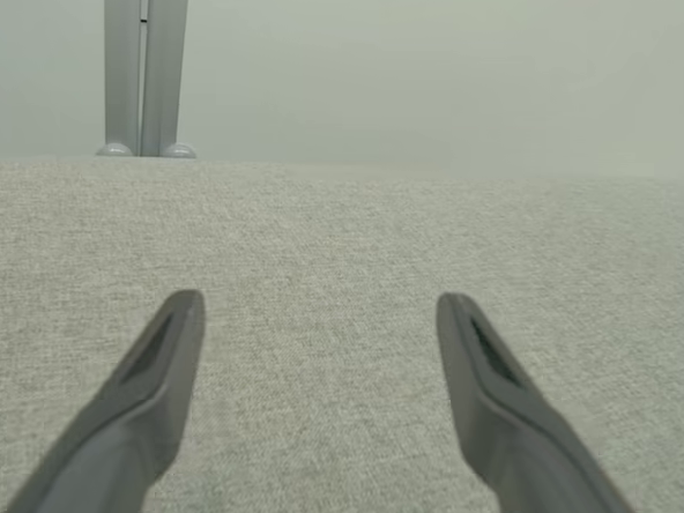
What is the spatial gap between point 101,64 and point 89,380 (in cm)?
48.2

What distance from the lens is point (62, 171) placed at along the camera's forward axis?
0.256 meters

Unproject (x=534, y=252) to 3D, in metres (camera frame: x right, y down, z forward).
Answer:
(0.091, -0.002, 0.272)

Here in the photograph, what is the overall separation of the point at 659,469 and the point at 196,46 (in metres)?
0.541

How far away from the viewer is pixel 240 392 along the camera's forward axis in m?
0.153

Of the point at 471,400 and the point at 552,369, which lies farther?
the point at 552,369

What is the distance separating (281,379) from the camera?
0.526 feet

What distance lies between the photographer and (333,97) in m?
0.662

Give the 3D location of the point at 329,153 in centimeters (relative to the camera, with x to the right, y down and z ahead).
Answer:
(-1.5, -12.8, 70.3)

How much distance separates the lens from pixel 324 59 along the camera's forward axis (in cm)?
63.1

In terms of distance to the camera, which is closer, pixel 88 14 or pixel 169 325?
pixel 169 325

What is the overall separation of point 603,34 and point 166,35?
0.578 meters

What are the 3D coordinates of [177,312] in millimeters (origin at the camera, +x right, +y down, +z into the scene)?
(-27, 9, 92)

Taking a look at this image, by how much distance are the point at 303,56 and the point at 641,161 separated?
0.649m

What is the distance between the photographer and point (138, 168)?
27.9 cm

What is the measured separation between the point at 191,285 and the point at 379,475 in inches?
3.54

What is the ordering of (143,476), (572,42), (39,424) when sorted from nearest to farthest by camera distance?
(143,476) → (39,424) → (572,42)

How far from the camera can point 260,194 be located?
27.1 cm

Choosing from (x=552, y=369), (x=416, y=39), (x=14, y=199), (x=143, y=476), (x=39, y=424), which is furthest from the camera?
(x=416, y=39)

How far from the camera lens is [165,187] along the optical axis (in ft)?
0.848

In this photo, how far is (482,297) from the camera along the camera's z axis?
0.223 meters

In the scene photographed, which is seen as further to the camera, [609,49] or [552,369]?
[609,49]

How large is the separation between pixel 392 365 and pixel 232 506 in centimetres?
7.0
